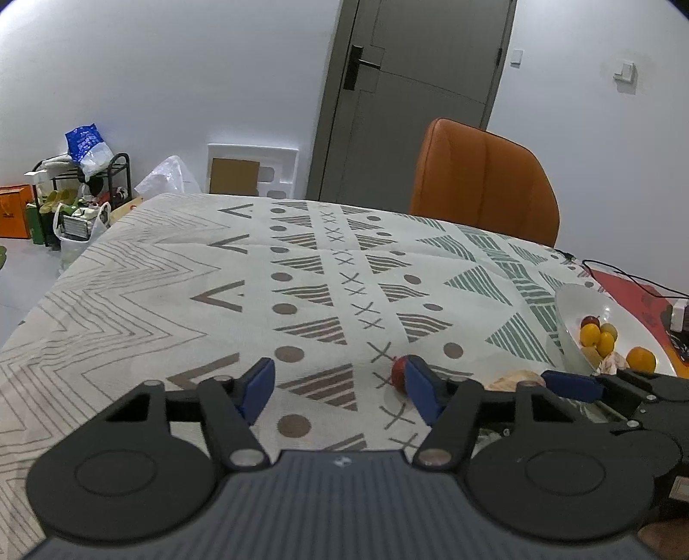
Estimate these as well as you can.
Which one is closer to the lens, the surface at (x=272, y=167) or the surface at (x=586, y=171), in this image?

The surface at (x=586, y=171)

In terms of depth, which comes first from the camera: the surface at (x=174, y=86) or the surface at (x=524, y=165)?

The surface at (x=524, y=165)

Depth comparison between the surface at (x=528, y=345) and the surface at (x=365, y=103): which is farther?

The surface at (x=365, y=103)

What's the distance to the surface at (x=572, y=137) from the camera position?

0.91 metres

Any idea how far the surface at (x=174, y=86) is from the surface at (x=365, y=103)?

0.96 metres

